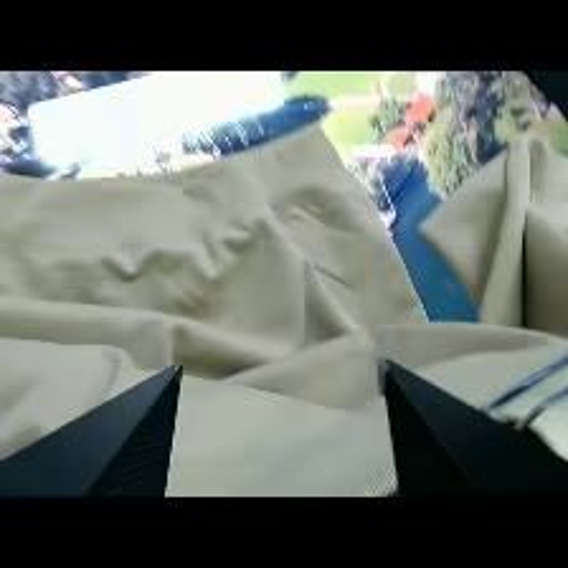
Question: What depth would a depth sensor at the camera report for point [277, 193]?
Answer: 56.4 centimeters

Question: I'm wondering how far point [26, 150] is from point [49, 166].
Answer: 2.1 centimeters

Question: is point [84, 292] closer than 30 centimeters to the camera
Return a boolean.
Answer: false

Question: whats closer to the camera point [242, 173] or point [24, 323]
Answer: point [24, 323]

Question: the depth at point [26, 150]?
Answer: 50.0 centimeters

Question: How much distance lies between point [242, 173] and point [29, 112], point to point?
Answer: 18.6 centimeters

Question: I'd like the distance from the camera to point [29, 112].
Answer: 50.4 centimeters

